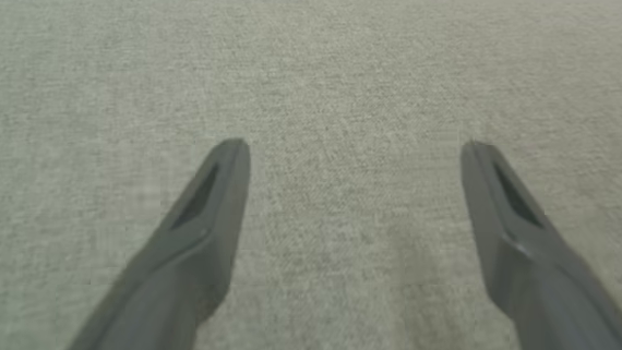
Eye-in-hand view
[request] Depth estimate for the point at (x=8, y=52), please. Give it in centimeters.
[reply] Maybe 17.8 cm.
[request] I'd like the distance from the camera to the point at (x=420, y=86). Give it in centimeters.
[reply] 18.0 cm or so.
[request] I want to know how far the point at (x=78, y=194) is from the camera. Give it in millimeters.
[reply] Depth: 131 mm.
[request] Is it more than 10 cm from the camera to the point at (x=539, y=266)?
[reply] No.
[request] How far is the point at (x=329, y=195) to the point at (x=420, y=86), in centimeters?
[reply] It comes to 6.5 cm.
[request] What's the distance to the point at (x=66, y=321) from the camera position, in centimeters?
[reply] Estimated at 10.6 cm.
